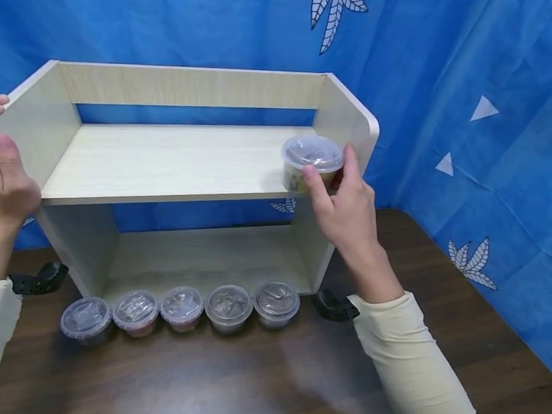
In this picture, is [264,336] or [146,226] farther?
[146,226]

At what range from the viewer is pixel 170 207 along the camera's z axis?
26.38 inches

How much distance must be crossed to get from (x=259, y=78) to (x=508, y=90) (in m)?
0.46

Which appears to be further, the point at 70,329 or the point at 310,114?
the point at 310,114

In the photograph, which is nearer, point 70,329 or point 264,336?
point 70,329

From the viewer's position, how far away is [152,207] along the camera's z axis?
2.180 ft

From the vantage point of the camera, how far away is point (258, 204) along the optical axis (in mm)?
739

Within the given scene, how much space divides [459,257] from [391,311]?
1.564 ft

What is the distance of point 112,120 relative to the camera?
513 mm

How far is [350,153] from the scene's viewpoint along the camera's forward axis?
387 mm

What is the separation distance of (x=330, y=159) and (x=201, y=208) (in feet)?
1.25

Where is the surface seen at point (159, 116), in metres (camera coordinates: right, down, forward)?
(-0.192, -0.166, 0.524)

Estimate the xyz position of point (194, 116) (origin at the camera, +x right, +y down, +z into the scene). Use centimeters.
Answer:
(-13.8, -17.1, 53.9)

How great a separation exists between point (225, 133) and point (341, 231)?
0.31m

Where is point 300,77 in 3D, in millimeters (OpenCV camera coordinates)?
(39, -227, 505)

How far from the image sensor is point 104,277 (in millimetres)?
594

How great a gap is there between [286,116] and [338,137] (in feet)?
0.47

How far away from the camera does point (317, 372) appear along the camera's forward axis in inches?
20.86

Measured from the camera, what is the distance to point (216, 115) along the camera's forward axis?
547 mm

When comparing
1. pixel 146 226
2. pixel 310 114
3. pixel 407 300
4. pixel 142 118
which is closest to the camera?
pixel 407 300

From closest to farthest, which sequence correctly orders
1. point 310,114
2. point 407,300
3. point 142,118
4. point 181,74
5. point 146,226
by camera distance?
point 407,300, point 181,74, point 142,118, point 310,114, point 146,226

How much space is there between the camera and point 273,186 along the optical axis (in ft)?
1.44

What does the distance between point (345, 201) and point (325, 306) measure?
0.451 feet
